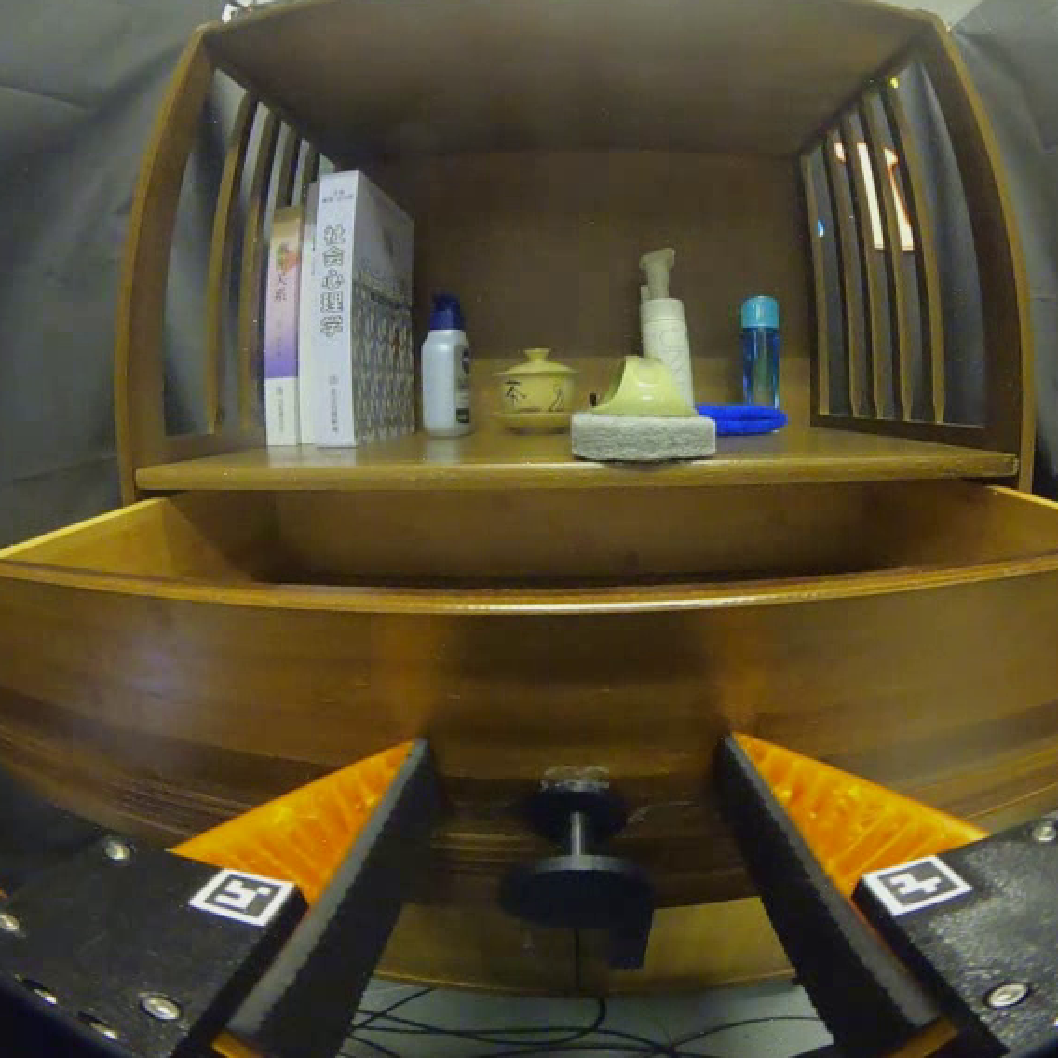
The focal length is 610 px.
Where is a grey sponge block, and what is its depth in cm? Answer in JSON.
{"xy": [611, 434], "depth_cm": 28.9}
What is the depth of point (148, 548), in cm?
28.5
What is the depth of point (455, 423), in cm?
50.1
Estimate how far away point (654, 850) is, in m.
0.15
